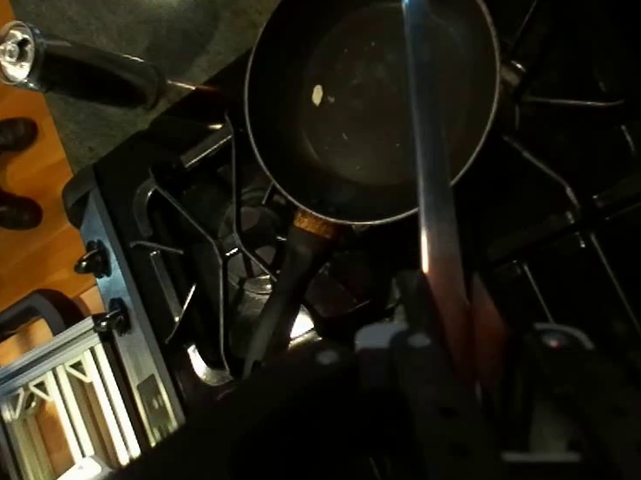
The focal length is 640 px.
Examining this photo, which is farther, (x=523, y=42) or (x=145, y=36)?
(x=145, y=36)

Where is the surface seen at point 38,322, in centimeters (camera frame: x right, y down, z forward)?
(-39.1, 11.5, 89.0)

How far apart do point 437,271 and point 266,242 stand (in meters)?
0.429

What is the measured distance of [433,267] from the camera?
162 mm

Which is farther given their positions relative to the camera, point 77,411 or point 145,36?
point 77,411

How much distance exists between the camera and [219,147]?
61.1 centimetres

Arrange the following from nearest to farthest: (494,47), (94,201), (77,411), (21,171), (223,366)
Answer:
(494,47), (223,366), (94,201), (77,411), (21,171)

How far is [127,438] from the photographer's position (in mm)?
800

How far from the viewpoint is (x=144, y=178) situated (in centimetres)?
68.4

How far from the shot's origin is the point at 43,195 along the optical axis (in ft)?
6.578

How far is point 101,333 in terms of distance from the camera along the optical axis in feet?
2.629

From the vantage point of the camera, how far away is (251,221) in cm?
59.1

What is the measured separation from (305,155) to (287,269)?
100 mm

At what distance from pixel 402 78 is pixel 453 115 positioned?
51 millimetres

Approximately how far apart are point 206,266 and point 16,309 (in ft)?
1.301

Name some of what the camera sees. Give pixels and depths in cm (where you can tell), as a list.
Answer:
- silver spoon (428, 126)
- black pan (371, 153): 50.2 cm

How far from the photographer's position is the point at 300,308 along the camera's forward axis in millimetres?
511

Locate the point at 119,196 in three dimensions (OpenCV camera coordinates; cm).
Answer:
(-22.0, -4.8, 70.3)
